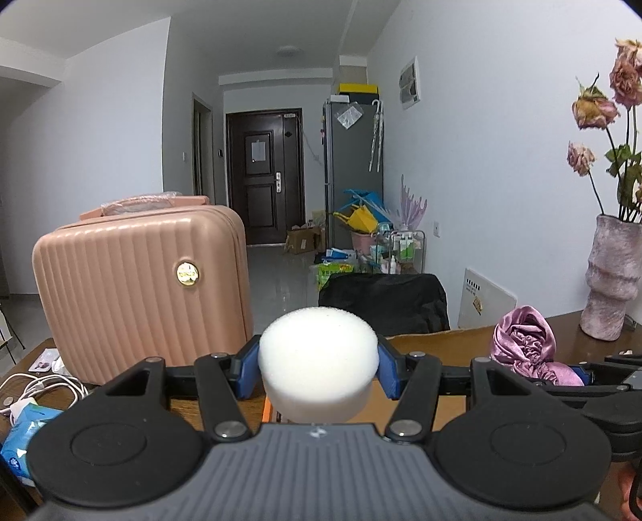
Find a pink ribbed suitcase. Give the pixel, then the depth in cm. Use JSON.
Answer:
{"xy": [140, 289], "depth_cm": 28.9}

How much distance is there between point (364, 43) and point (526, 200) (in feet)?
9.073

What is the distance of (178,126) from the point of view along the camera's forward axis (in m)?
2.430

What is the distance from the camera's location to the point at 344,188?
2.786 m

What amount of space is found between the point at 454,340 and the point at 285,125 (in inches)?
175.59

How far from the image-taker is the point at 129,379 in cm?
7.8

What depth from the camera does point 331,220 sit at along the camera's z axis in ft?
9.451

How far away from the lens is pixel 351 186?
2791 millimetres

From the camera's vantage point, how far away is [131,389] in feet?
0.252

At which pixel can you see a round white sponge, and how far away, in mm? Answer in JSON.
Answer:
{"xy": [318, 362], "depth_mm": 119}

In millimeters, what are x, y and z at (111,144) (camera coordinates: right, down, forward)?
(-1847, -1095, 2024)

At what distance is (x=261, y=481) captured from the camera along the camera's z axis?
0.142 ft

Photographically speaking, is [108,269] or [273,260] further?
[273,260]

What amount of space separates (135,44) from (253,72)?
2137mm

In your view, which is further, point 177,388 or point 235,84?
point 235,84

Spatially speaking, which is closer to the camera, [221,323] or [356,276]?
[221,323]

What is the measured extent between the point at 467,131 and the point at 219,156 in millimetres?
3578

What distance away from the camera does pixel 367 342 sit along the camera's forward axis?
130 millimetres

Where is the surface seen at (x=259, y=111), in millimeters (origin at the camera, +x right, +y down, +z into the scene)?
(-911, -2360, 4013)
